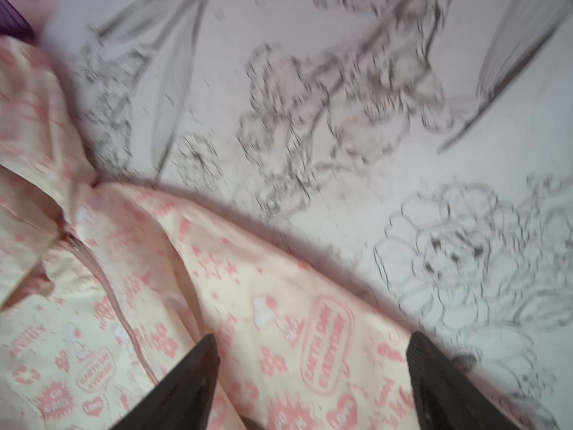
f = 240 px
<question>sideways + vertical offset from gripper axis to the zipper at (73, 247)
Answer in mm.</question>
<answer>Aligning the claw with the zipper at (73, 247) in the gripper frame takes 301 millimetres left and 84 millimetres down.</answer>
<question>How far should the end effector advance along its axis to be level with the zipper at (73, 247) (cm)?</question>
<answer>Depth-wise, along the approach, the zipper at (73, 247) lies in front of the fingers by 18.6 centimetres.</answer>
